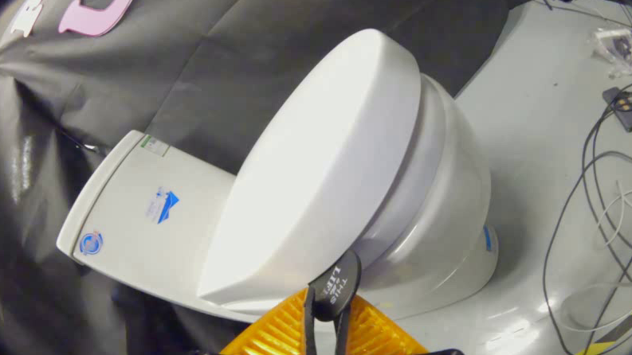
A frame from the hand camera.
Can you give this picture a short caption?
Orange gripper at a white toilet
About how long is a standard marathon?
About 42 kilometres
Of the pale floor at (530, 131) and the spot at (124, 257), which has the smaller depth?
the spot at (124, 257)
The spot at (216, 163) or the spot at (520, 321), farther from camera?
the spot at (216, 163)
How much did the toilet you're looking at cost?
I can't tell its price from the photo.
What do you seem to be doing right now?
I seem to be using my gripper to lift or lower a toilet's lid.
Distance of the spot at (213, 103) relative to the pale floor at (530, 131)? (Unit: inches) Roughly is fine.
approx. 31 inches
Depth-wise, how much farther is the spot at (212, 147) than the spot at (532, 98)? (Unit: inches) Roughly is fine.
approx. 10 inches
